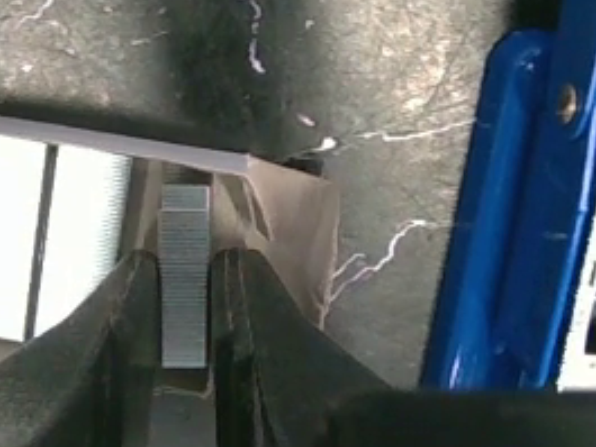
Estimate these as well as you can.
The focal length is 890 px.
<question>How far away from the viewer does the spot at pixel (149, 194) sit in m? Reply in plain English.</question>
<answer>Its depth is about 0.147 metres.</answer>
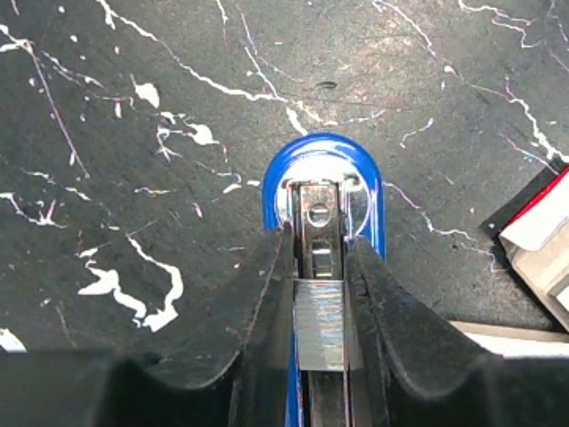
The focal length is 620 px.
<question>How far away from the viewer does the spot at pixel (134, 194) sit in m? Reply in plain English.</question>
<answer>Its depth is about 0.201 metres.</answer>
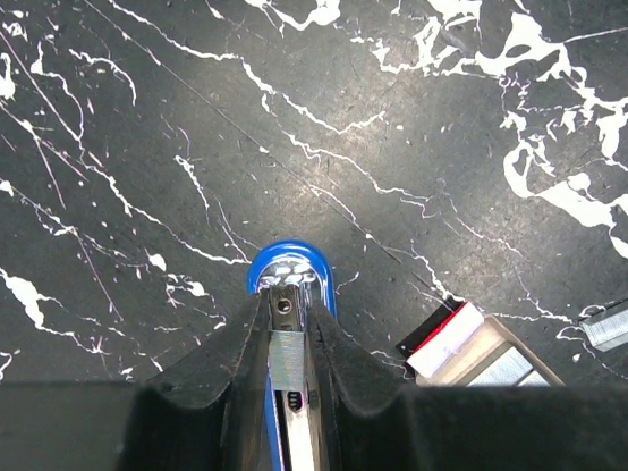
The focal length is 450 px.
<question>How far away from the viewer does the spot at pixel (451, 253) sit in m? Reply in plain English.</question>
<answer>Its depth is about 0.192 metres.</answer>
